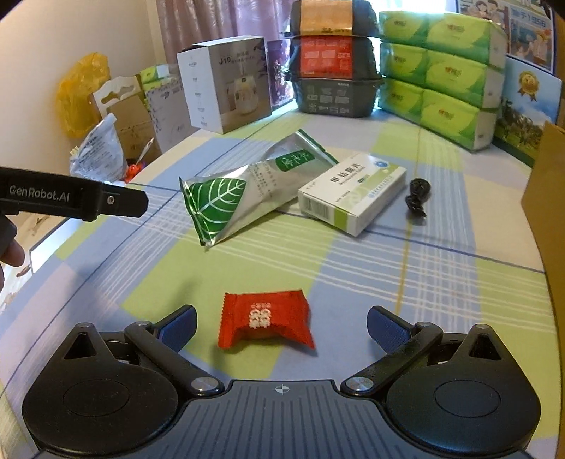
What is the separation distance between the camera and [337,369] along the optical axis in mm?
156

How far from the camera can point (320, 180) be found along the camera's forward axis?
10.84 inches

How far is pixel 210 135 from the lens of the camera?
1.580 feet

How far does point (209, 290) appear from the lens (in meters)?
0.216

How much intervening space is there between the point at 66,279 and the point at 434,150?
56.2 cm

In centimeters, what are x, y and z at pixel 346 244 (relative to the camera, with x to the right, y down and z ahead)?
(6.2, 0.0, 24.2)

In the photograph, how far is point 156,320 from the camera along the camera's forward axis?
0.638 ft

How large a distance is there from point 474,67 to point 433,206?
0.932 ft

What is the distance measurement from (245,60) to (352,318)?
479mm

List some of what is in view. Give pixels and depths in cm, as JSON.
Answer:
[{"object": "checked tablecloth", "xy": [405, 282], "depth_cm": 20.2}, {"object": "red candy packet", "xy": [265, 322], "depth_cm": 15.9}]

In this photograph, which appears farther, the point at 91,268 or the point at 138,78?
the point at 138,78

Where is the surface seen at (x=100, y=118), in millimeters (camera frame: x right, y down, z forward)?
(-897, -629, 990)

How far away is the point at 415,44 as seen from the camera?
1.151ft

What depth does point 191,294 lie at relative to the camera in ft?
0.700

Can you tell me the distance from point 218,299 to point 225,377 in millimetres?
67

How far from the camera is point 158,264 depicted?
0.242 metres

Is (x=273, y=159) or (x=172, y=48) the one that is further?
(x=172, y=48)

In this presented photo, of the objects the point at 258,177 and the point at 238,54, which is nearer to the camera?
the point at 258,177
